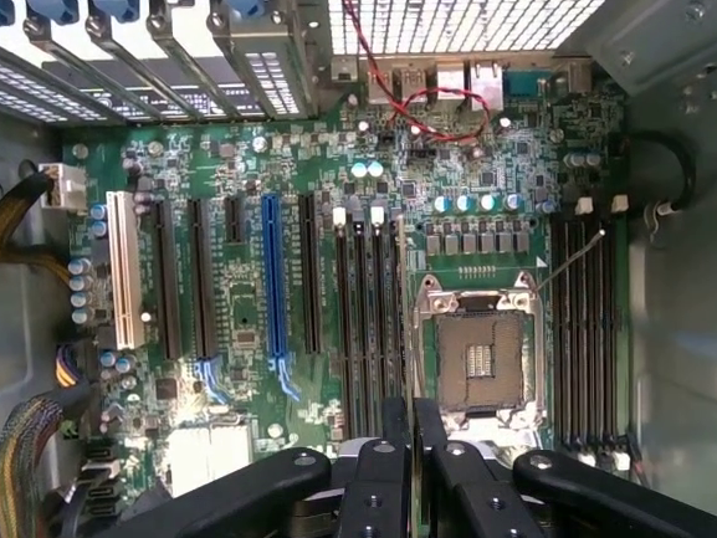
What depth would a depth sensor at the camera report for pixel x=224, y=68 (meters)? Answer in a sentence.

In camera coordinates, pixel x=224, y=68 has a depth of 0.202 meters.

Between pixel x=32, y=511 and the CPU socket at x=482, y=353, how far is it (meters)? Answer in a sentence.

The straight-line distance between the CPU socket at x=482, y=353 and pixel x=32, y=511 is 0.233 meters.

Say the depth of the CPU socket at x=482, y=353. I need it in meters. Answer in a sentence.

From the viewpoint of this photo, the CPU socket at x=482, y=353 is 0.286 meters away.

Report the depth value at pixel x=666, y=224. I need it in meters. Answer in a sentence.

From the viewpoint of this photo, pixel x=666, y=224 is 0.255 meters away.

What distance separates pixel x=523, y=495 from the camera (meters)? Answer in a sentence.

Seen from the camera, pixel x=523, y=495 lies at a depth of 0.098 meters.

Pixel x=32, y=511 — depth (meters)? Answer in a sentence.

Pixel x=32, y=511 lies at roughly 0.209 meters from the camera.

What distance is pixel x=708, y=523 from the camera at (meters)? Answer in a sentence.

From where the picture was taken, pixel x=708, y=523 is about 0.077 meters away.

